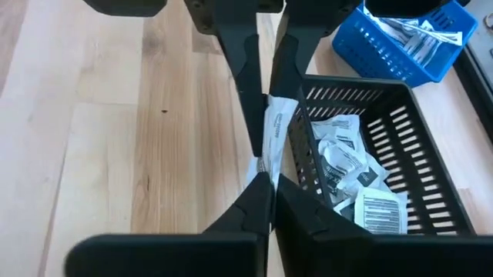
up/down move to align with the black basket at <379, 99> (tool frame) ... 11 mm up.
distance from camera to the black basket at <379, 99> ... 223 mm.
lateral move to align with the black basket at <379, 99> ... 107 mm to the right.
